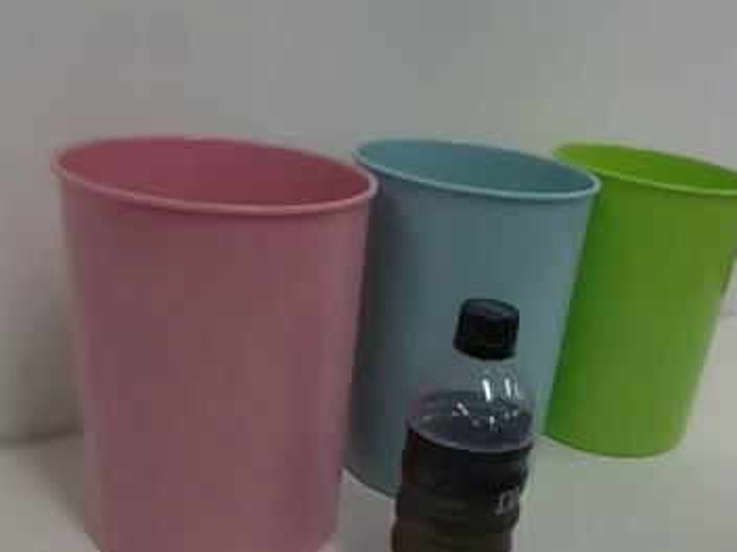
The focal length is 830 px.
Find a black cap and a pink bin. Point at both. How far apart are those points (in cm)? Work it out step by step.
Black cap: at (480, 329), depth ≈ 39.9 cm
Pink bin: at (214, 329), depth ≈ 39.8 cm
Gap across the image ≈ 12.9 cm
Depth gap = 39.9 − 39.8 = 0.1 cm
Total distance = √(gap across the image² + depth gap²) = √(12.9² + 0.1²) = 12.9 cm
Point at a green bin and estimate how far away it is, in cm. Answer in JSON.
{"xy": [658, 260], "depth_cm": 60.0}
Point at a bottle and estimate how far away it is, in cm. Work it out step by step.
Position in the image: (465, 454)
Edge pixels: (404, 457), (526, 473)
Size in the image = √((526 − 404)² + (473 − 457)²) = 123 px
Real size ≈ 6.4 cm
Depth = focal length × real size / size in the image = 830 × 6.4 / 123 = 43.2 cm
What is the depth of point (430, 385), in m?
0.423
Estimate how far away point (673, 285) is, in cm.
61.3
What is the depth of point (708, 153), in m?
0.840
